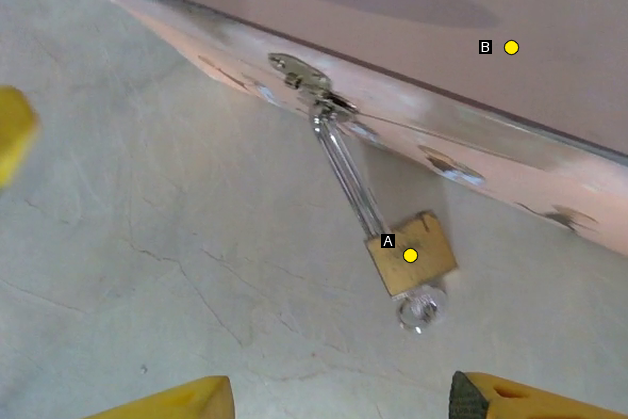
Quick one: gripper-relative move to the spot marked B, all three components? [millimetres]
38 mm right, 70 mm up and 36 mm forward in the hand's frame.
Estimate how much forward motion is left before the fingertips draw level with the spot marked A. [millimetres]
The spot marked A is 76 mm ahead.
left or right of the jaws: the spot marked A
Right, judging by the image.
